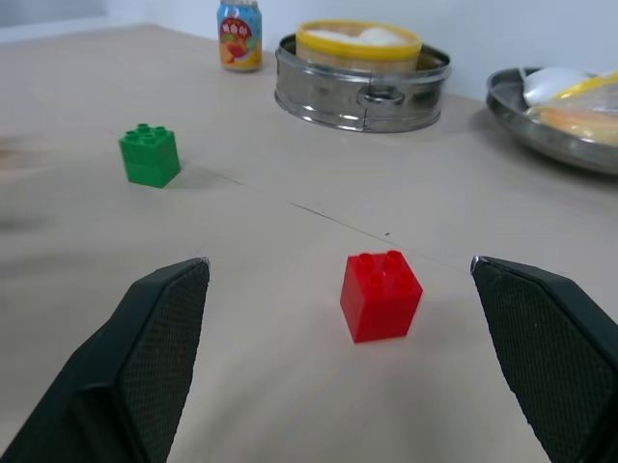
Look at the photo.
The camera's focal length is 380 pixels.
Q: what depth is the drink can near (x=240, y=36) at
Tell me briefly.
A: Its depth is about 51.8 cm.
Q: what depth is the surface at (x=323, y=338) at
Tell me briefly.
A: Its depth is about 19.1 cm.
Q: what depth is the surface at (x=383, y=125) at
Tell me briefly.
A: Its depth is about 40.6 cm.
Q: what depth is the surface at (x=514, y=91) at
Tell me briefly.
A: Its depth is about 41.3 cm.
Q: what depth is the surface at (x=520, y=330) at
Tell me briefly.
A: Its depth is about 8.0 cm.
